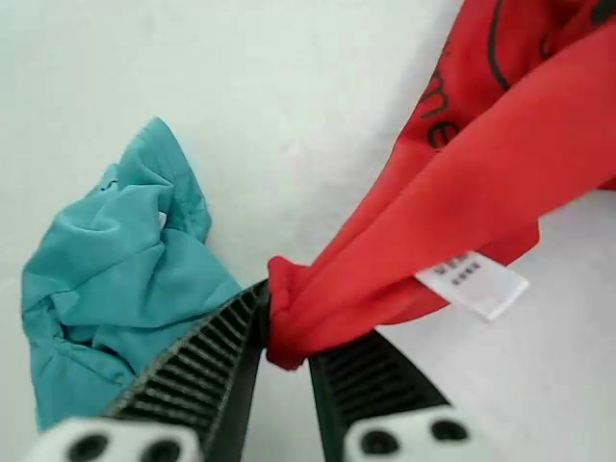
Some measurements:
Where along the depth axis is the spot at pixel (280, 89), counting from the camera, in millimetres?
approximately 260 mm
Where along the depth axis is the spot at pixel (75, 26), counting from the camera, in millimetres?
approximately 363 mm
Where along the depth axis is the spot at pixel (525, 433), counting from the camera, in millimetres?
approximately 182 mm
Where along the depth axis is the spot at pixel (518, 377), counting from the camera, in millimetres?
approximately 185 mm
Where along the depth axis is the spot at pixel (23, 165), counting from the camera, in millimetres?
approximately 363 mm
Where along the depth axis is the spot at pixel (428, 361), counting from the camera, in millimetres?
approximately 201 mm
